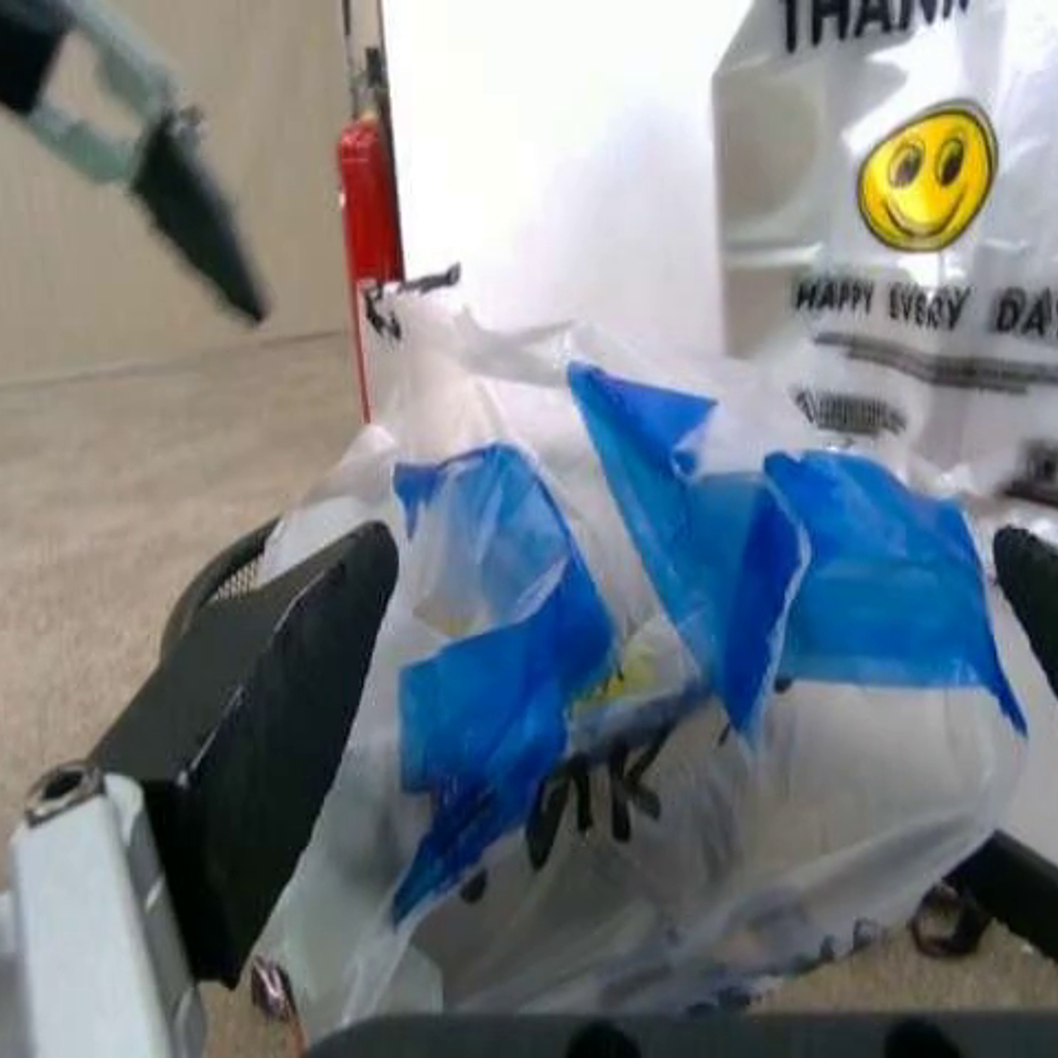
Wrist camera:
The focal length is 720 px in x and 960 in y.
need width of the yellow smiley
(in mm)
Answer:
89 mm
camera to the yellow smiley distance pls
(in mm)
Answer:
422 mm
